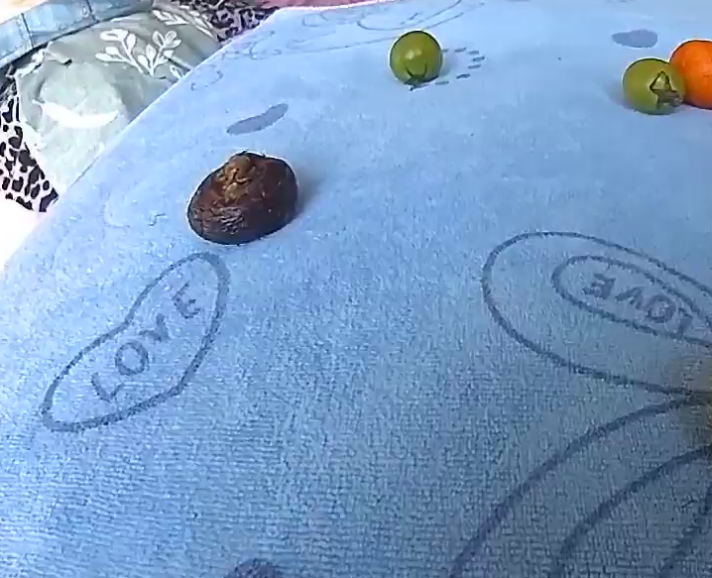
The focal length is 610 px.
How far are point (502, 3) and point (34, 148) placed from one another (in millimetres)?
795

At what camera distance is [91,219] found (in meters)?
0.286

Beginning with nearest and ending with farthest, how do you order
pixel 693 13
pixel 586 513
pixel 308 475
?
1. pixel 586 513
2. pixel 308 475
3. pixel 693 13

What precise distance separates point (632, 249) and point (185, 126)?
27.5 cm

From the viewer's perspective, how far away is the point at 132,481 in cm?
14.6

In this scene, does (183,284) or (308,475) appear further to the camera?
(183,284)

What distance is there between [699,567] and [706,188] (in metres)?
0.150

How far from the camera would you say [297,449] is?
0.141m

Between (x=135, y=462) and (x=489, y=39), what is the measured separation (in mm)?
330

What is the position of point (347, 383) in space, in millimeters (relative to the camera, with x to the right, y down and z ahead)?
(-2, 24, 155)

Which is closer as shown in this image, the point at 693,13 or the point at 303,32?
the point at 693,13

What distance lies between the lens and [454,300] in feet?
0.563

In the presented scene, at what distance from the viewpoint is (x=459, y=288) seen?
0.176m

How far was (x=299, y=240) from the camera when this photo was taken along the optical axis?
216 millimetres

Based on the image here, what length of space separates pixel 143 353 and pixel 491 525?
0.402 ft

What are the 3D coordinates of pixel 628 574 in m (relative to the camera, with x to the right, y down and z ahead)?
(0.051, 0.054, 0.099)

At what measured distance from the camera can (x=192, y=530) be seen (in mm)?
130

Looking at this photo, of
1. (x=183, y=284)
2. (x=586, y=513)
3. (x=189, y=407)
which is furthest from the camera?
(x=183, y=284)

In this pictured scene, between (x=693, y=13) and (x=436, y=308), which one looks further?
(x=693, y=13)

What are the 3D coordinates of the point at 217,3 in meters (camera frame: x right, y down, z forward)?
(-0.328, -0.638, 1.231)

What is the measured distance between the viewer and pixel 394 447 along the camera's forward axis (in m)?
0.135

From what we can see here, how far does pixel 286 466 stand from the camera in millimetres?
138

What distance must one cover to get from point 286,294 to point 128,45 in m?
0.952
